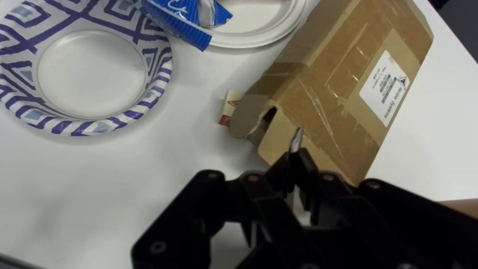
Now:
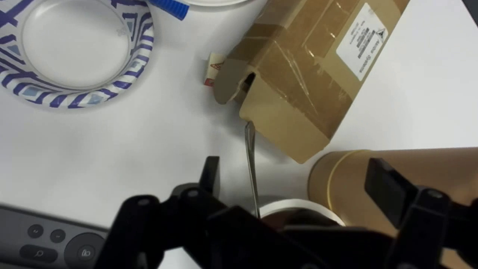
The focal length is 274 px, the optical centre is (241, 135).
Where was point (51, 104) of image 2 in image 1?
[53, 130]
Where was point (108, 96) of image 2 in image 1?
[116, 125]
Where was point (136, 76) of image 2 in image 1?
[149, 107]
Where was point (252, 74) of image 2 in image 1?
[274, 109]
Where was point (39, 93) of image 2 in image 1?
[42, 117]
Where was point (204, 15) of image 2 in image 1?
[224, 56]
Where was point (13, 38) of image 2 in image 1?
[29, 64]
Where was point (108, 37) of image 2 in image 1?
[125, 70]
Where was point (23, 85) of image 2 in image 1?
[28, 108]
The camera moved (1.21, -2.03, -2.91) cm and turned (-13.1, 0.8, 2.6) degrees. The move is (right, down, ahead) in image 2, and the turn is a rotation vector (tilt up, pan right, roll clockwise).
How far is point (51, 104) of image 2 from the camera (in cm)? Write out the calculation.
In image 1: (53, 130)
Lens distortion: small
Without the rotation = (53, 130) rotated by (13.1, -0.8, -2.6) degrees = (41, 75)
Shift in y = 75 − 104 = -29 px
Pixels from centre = 75 − 135 = -60 px
Depth = (focal length × move down − pixels from centre × move ahead) / shift = (274 × (-2.03) − (-60) × (-2.91)) / (-29) = (-556.22 − 174.6) / (-29) = -730.82 / (-29) = 25.2 cm
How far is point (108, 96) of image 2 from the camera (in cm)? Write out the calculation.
In image 1: (116, 125)
Lens distortion: small
Without the rotation = (116, 125) rotated by (13.1, -0.8, -2.6) degrees = (105, 66)
Shift in y = 66 − 96 = -30 px
Pixels from centre = 66 − 135 = -69 px
Depth = (focal length × move down − pixels from centre × move ahead) / shift = (274 × (-2.03) − (-69) × (-2.91)) / (-30) = (-556.22 − 200.79) / (-30) = -757.01 / (-30) = 25.2 cm
